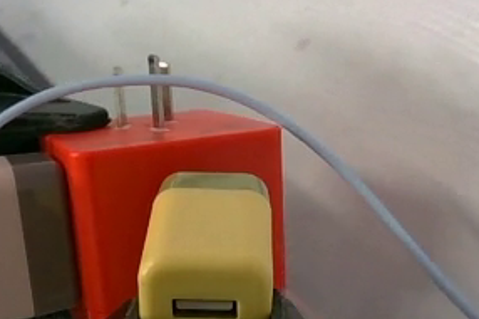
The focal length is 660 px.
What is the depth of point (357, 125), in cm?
24.7
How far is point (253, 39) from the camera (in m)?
0.29
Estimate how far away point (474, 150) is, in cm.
20.7
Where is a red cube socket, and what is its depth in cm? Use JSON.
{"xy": [118, 167], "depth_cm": 15.6}
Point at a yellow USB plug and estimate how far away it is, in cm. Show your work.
Pixel: (206, 256)
Endpoints: (139, 297), (272, 297)
Size in the image = 272 - 139 = 133 px
True size: about 2.5 cm
Distance from the camera = focal length * true size / size in the image = 660 * 2.5 / 133 = 12.4 cm
